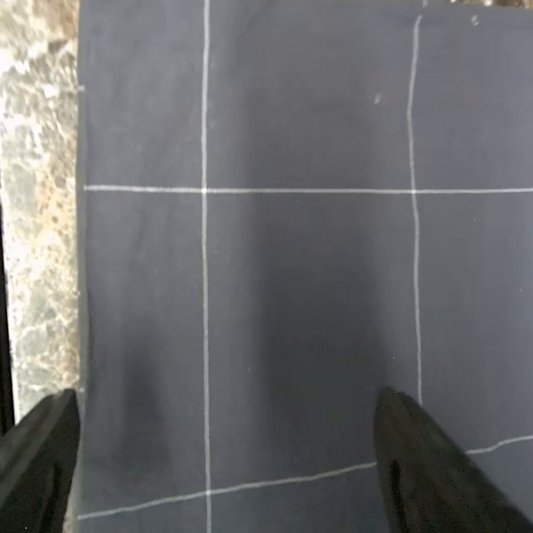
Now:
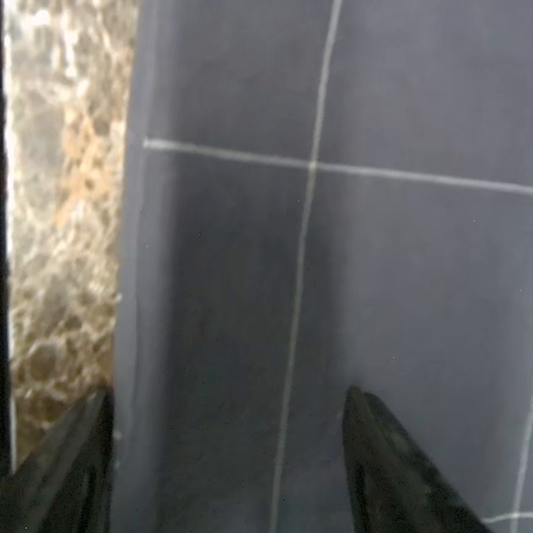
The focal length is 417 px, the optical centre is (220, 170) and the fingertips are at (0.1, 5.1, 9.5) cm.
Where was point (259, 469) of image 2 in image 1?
[191, 416]
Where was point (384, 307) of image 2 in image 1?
[275, 286]
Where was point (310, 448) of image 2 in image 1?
[229, 396]
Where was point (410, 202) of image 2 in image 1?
[287, 206]
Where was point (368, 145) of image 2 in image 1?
[245, 173]
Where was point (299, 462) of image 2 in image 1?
[220, 407]
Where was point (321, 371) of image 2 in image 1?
[229, 336]
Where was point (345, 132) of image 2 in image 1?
[226, 166]
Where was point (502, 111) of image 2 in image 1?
[347, 135]
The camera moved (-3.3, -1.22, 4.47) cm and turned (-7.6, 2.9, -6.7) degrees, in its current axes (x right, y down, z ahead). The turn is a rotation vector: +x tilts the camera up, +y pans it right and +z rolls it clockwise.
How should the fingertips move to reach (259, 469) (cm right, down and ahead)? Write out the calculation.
Match in image 1: (191, 416)
Lens distortion: small
Corrected for the turn = (191, 416) rotated by (7.6, -2.9, 6.7) degrees = (148, 342)
Shift in y = 342 − 469 = -127 px
Pixels from centre = 342 − 170 = 172 px
Depth = (focal length × move down − pixels from centre × move ahead) / shift = (417 × (-1.22) − 172 × 4.47) / (-127) = (-508.74 − 768.84) / (-127) = -1277.58 / (-127) = 10.1 cm
Right of the camera ≈ 0.9 cm
Down from the camera ≈ 6.8 cm
Offset = (right, down, depth) − fingertips = (0.9, 6.8, 10.1) − (0.1, 5.1, 9.5) = (0.8, 1.7, 0.6) cm
If I closed now, would that point be between the fingertips? maybe
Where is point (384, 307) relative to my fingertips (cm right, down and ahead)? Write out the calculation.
Match in image 1: (275, 286)
Lens distortion: small
Corrected for the turn = (275, 286) rotated by (7.6, -2.9, 6.7) degrees = (242, 232)
Shift in x = 242 − 384 = -142 px
Pixels from centre = 242 − 220 = 22 px
Depth = (focal length × move right − pixels from centre × move ahead) / shift = (417 × (-3.3) − 22 × 4.47) / (-142) = (-1376.1 − 98.34) / (-142) = -1474.44 / (-142) = 10.4 cm
Right of the camera ≈ 4.1 cm
Down from the camera ≈ 3.2 cm
Offset = (right, down, depth) − fingertips = (4.1, 3.2, 10.4) − (0.1, 5.1, 9.5) = (4.0, -1.9, 0.9) cm
If I closed now, would that point be between the fingertips? no
